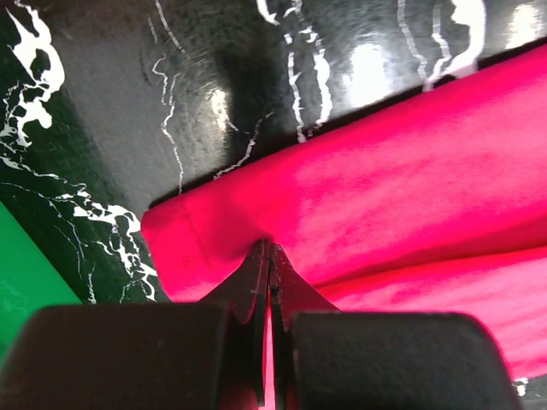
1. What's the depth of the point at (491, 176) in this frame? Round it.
13 centimeters
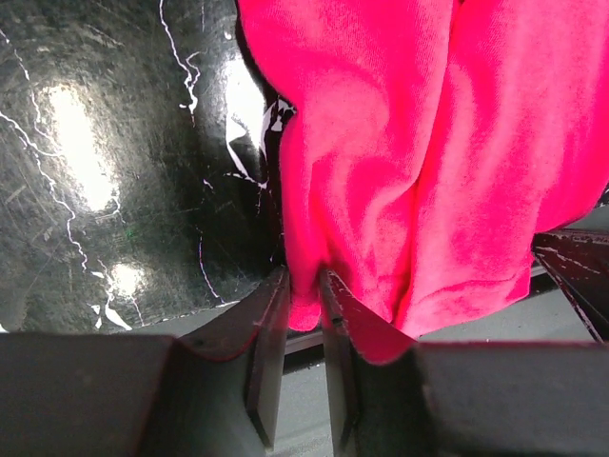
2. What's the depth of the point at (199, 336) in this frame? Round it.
8 centimeters
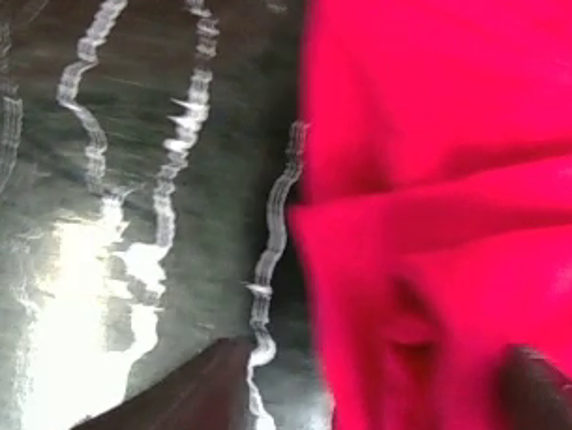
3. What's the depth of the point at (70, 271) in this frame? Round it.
18 centimeters
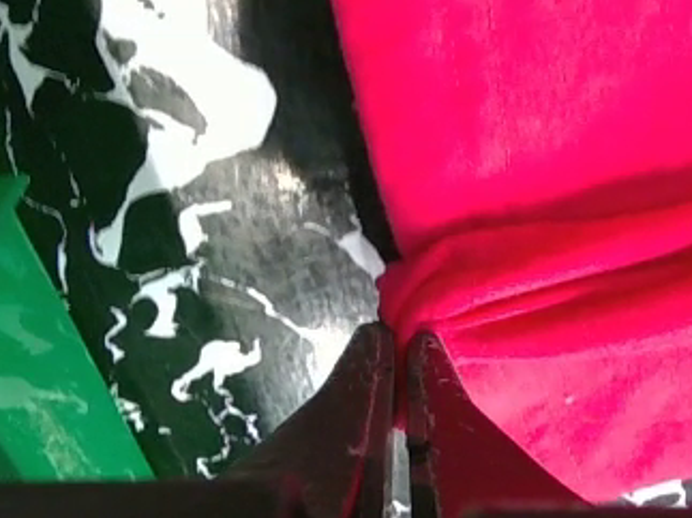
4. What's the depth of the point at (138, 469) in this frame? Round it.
19 centimeters
